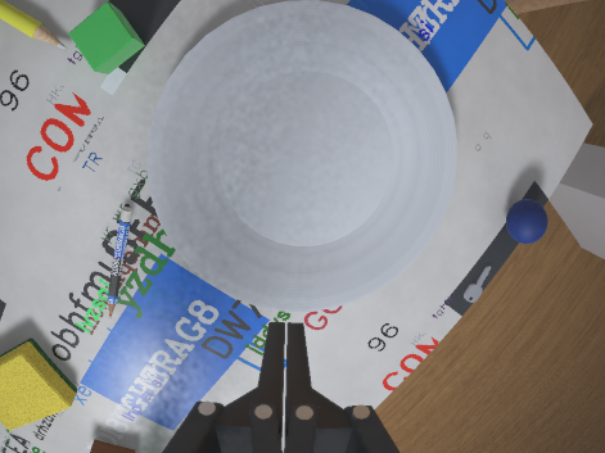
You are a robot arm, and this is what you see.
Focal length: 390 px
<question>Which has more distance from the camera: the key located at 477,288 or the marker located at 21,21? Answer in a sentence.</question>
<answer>That would be the key.</answer>
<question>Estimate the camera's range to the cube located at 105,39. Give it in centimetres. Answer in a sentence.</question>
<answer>Its depth is about 21.2 centimeters.</answer>
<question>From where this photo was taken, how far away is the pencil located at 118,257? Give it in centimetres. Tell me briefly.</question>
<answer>Estimated at 28.6 centimeters.</answer>
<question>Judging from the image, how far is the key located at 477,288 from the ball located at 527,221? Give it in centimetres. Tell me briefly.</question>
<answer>~8.9 centimeters</answer>
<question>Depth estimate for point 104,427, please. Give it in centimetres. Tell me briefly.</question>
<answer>Close to 34.9 centimeters.</answer>
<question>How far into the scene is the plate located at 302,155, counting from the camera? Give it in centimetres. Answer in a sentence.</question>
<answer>That's 29.3 centimeters.</answer>
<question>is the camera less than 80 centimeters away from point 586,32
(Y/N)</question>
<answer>N</answer>
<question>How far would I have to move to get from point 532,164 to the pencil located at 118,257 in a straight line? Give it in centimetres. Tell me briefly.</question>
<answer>Straight line: 39.0 centimeters.</answer>
